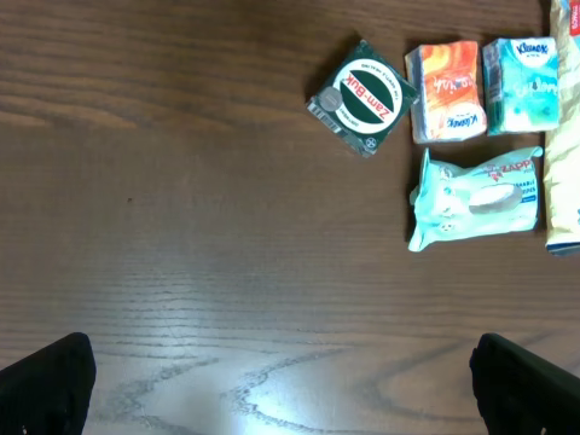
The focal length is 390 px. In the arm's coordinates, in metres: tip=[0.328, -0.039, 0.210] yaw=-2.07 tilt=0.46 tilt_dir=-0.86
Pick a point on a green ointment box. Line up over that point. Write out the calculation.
Green ointment box: pixel (366, 97)
Spot straight below the gripper: (229, 253)
Gap right in the picture ≈ 0.100 m
Gap up in the picture ≈ 0.120 m
Picture right, in the arm's axes = (cos(yaw), sin(yaw)) = (cos(-2.07), sin(-2.07)) = (-0.479, -0.878)
Picture up, in the arm's axes = (-sin(yaw), cos(yaw)) = (0.878, -0.479)
Move = gap right · picture right + gap up · picture up = 0.100 · (-0.479, -0.878) + 0.120 · (0.878, -0.479) = (0.057, -0.145) m
Target = tip + move = (0.328, -0.039) + (0.057, -0.145) = (0.385, -0.184) m
Distance to move = √(0.057² + (-0.145)²) = 0.156 m
Lined up before the move (within 0.02 m)? 0.156 ≥ 0.02, so no
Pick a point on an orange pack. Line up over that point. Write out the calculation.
Orange pack: pixel (441, 65)
Spot straight below the gripper: (229, 253)
Gap right in the picture ≈ 0.157 m
Gap up in the picture ≈ 0.146 m
Picture right, in the arm's axes = (cos(yaw), sin(yaw)) = (cos(-2.07), sin(-2.07)) = (-0.479, -0.878)
Picture up, in the arm's axes = (-sin(yaw), cos(yaw)) = (0.878, -0.479)
Move = gap right · picture right + gap up · picture up = 0.157 · (-0.479, -0.878) + 0.146 · (0.878, -0.479) = (0.053, -0.208) m
Target = tip + move = (0.328, -0.039) + (0.053, -0.208) = (0.381, -0.247) m
Distance to move = √(0.053² + (-0.208)²) = 0.215 m
Lined up before the move (within 0.02 m)? 0.215 ≥ 0.02, so no
